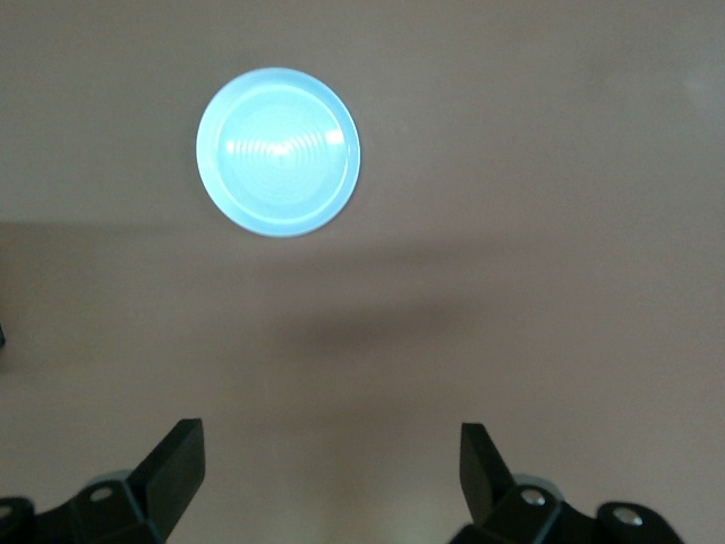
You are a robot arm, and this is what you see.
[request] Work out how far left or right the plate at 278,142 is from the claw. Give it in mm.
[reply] 87 millimeters left
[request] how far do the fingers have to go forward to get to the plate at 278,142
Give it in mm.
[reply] About 368 millimeters
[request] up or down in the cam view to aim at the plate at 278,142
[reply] Up
